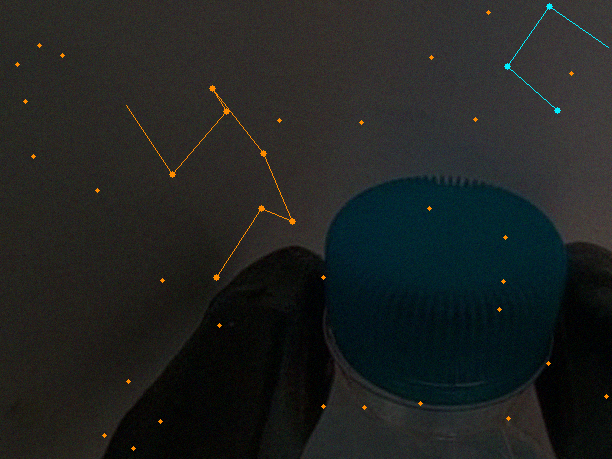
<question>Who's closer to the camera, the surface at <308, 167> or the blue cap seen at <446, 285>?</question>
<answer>blue cap seen at <446, 285></answer>
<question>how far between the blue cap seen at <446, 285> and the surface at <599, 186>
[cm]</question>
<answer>4.5</answer>
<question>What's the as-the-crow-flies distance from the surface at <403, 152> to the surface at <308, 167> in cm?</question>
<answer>1.5</answer>
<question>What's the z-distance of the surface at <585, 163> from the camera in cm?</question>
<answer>10.0</answer>
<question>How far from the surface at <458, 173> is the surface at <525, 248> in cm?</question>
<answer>2.5</answer>
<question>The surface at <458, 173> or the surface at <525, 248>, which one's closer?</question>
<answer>surface at <525, 248></answer>
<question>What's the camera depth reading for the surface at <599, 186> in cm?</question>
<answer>10.2</answer>
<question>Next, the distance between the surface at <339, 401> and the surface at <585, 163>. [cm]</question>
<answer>5.4</answer>
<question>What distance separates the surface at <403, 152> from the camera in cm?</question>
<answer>9.9</answer>
